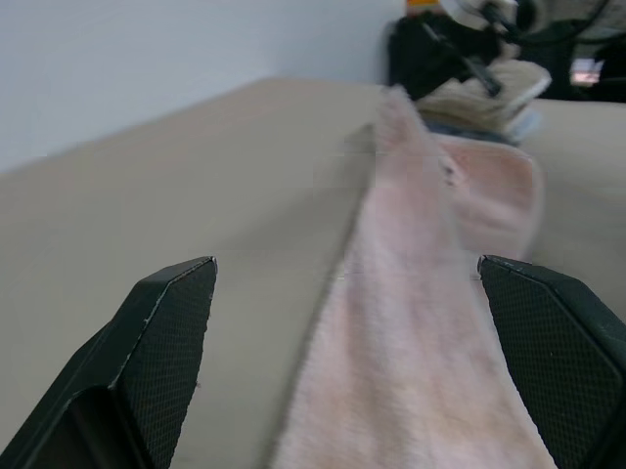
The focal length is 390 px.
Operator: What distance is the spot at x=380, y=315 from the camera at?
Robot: 254 millimetres.
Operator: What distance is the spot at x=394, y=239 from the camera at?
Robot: 322 millimetres.
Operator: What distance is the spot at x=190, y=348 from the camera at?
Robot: 83 millimetres.
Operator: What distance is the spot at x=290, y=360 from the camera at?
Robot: 232 millimetres.
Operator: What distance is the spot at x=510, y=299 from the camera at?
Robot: 87 millimetres.
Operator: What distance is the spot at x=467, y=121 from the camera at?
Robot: 456 millimetres.
